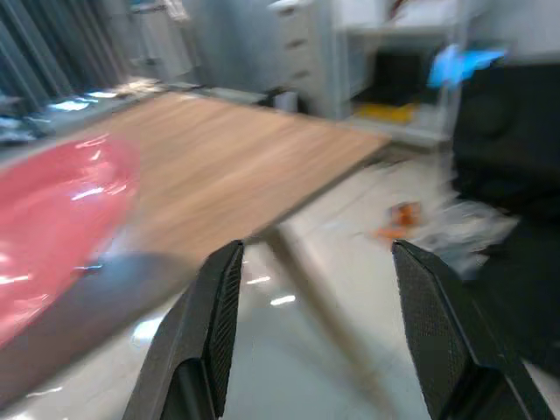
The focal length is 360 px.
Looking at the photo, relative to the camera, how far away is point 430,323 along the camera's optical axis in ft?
0.27

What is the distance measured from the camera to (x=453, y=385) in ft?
0.23

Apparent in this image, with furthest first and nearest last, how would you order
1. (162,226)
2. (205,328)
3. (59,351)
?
(162,226) → (59,351) → (205,328)

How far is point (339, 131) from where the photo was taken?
1.433ft

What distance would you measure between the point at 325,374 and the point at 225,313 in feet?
2.83

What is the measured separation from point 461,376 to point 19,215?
1.076ft

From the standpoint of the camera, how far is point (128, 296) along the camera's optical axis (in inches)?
10.80

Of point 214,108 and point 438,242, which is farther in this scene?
point 438,242

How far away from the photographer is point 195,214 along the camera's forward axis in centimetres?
35.5

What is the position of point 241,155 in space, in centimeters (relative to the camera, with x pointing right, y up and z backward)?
(-5.1, 6.3, -44.6)

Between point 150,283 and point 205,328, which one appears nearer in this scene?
point 205,328

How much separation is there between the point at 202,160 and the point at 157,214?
0.12 meters

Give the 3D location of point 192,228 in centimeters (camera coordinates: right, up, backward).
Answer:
(-8.6, -2.2, -33.5)

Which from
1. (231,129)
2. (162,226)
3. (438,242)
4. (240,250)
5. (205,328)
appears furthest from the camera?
(438,242)

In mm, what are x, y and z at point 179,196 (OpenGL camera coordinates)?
(-114, 10, -394)

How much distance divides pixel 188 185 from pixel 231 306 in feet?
1.12

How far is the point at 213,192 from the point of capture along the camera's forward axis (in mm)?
384

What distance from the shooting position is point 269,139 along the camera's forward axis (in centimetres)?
46.8

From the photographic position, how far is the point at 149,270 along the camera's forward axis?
0.969 feet

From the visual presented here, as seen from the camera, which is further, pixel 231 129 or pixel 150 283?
pixel 231 129

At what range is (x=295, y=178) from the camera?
1.213ft

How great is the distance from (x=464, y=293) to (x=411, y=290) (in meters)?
0.02
